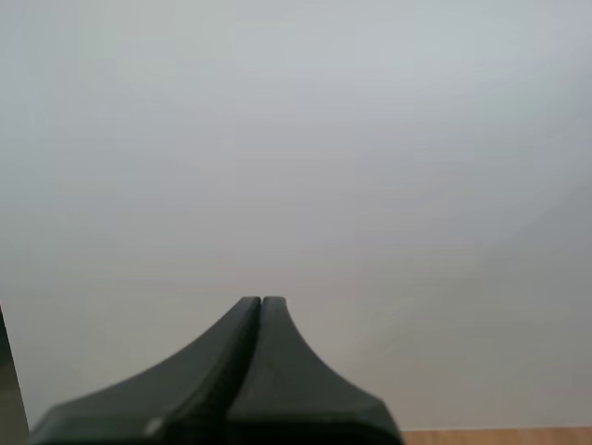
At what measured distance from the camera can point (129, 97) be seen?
0.509 meters

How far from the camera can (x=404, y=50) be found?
49.1 cm

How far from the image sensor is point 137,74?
50.3cm

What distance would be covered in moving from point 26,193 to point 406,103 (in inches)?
22.33

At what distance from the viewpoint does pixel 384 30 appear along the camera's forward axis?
0.488m

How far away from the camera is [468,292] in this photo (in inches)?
21.12

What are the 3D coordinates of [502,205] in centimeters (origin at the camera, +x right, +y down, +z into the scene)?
(29.9, -2.5, 51.6)

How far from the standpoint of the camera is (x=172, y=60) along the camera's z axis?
0.498 m

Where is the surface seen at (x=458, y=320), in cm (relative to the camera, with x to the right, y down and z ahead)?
(24.6, 14.8, 54.4)

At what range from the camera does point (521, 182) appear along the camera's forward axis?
51.1 cm

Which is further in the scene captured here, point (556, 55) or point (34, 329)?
point (34, 329)

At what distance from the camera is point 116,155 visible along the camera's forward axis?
0.525m

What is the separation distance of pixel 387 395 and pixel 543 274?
0.300 meters

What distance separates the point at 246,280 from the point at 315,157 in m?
0.210

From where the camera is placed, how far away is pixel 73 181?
0.532 meters

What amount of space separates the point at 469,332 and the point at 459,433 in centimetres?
16.7

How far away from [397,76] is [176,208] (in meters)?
0.366

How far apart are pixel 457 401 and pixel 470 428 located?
51 millimetres

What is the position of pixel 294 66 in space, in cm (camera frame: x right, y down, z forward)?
(-0.2, -21.5, 49.8)
